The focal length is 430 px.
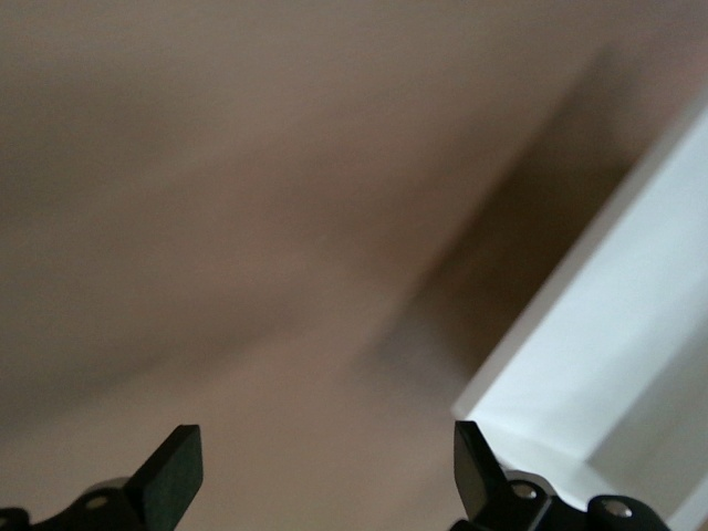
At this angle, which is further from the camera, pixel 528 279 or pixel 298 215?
pixel 528 279

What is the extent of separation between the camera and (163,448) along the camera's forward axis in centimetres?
13.1

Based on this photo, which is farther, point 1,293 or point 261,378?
point 261,378

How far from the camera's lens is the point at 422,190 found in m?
0.255

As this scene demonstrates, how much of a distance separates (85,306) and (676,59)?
1.327 ft

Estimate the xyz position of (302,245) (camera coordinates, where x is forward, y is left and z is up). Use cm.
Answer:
(23.4, 3.0, 1.4)

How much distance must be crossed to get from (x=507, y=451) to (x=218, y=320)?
0.704 feet

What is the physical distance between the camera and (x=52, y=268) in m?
0.181

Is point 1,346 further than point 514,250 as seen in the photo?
No

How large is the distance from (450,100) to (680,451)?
314 millimetres

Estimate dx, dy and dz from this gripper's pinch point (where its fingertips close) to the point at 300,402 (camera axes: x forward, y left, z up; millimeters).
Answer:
(125, 28, -27)

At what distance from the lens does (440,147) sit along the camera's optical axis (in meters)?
0.246

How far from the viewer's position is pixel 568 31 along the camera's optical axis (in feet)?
0.820

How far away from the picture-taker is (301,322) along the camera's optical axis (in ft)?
0.846

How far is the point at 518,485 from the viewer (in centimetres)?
10.6

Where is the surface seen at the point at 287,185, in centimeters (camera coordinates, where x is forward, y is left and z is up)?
(21.4, 3.5, 4.2)

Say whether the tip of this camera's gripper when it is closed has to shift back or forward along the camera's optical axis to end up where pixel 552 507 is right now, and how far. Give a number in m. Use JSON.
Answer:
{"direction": "back", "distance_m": 0.065}

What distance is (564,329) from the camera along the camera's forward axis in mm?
299

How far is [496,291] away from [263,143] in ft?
0.705

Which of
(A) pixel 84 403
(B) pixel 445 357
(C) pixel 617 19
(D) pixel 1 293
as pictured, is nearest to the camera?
(D) pixel 1 293

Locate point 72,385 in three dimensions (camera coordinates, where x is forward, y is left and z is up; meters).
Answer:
(0.209, 0.141, -0.057)

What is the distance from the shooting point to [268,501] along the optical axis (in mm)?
323

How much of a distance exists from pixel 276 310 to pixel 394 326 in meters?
0.090

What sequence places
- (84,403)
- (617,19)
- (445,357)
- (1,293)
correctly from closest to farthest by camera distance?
(1,293) → (84,403) → (617,19) → (445,357)

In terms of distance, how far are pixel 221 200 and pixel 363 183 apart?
76mm

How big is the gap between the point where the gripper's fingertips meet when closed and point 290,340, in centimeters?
10.3

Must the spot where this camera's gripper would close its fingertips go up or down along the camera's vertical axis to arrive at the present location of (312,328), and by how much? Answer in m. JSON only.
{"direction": "up", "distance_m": 0.027}
